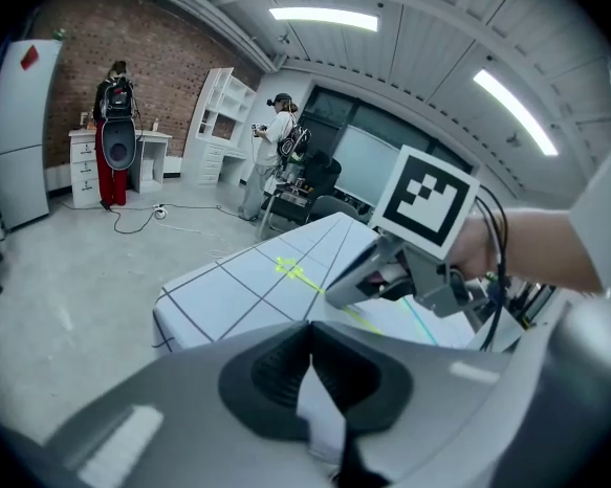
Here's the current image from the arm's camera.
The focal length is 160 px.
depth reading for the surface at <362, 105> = 2.39 m
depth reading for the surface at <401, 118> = 2.23 m
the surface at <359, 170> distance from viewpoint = 2.86 m
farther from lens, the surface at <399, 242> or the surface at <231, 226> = the surface at <231, 226>
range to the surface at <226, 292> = 0.15 m
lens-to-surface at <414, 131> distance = 2.28 m
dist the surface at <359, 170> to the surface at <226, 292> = 3.31 m
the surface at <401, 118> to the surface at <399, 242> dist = 3.62 m
